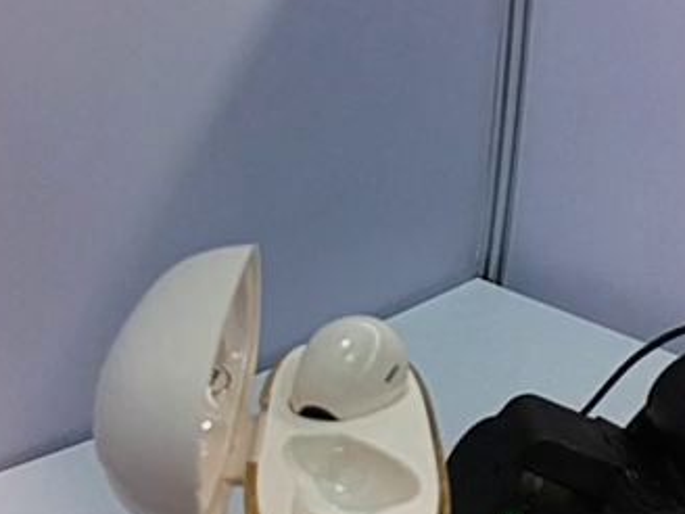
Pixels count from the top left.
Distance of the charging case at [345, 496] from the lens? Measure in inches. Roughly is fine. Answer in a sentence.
The estimated depth of the charging case at [345, 496] from the camera is 3 in.
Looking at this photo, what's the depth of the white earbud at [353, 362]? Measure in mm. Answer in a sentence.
The estimated depth of the white earbud at [353, 362] from the camera is 85 mm.
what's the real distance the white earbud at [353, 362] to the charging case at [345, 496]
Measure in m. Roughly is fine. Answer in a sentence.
The 3D distance between the white earbud at [353, 362] and the charging case at [345, 496] comes to 0.02 m.
